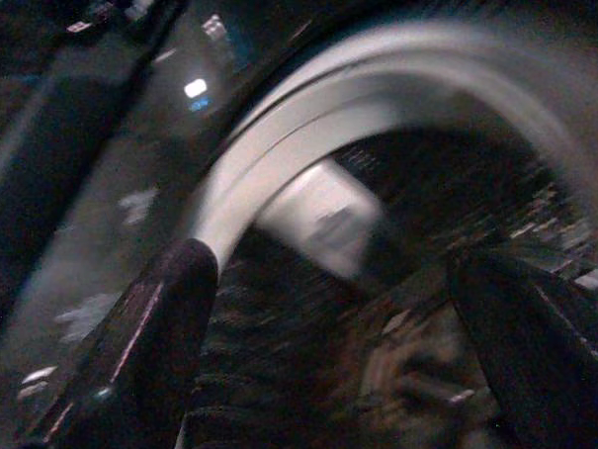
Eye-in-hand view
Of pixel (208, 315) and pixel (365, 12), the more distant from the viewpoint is pixel (365, 12).
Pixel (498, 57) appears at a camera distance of 241 mm.
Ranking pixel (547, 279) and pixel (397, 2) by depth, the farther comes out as pixel (397, 2).
